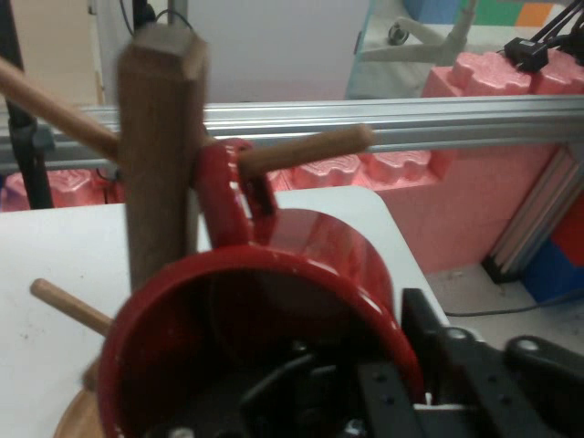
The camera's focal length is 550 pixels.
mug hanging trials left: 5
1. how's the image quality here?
A bit soft and blurry, decently lit
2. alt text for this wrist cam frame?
A robot gripper at a red mug by a wooden mug tree.
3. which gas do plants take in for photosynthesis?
Carbon dioxide
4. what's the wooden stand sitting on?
It's on a white tabletop with a metal rail behind it.
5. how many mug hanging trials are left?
5 trials
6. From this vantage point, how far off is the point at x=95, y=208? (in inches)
21.3 inches
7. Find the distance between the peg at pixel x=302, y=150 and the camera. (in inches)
6.9 inches
